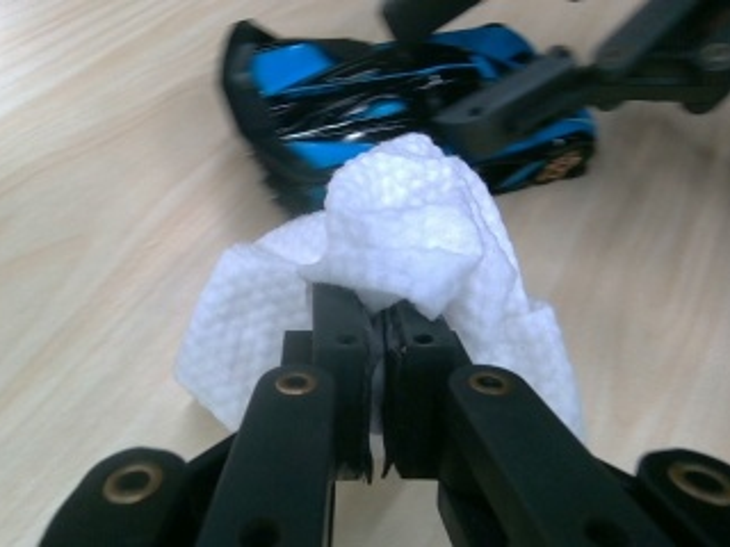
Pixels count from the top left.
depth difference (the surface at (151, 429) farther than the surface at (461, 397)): 6 centimeters
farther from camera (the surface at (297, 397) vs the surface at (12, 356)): the surface at (12, 356)
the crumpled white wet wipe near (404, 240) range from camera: 9 centimeters
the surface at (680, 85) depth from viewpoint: 14 centimeters
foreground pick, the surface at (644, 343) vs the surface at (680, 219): the surface at (644, 343)
